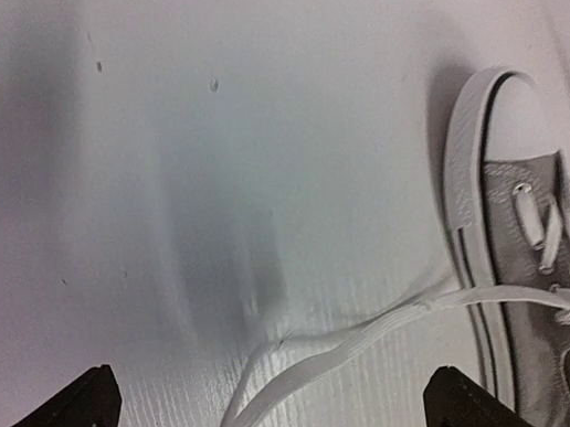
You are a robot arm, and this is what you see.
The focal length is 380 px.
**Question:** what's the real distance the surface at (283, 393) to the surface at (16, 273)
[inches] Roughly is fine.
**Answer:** Roughly 5in

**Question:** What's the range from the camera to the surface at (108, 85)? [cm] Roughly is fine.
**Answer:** Roughly 14cm

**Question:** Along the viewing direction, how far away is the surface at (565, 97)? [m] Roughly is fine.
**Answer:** Roughly 0.27m

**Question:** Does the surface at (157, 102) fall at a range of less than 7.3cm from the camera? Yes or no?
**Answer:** No

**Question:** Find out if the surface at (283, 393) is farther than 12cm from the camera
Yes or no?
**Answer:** Yes

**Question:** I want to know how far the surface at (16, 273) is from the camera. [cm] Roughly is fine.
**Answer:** Roughly 12cm

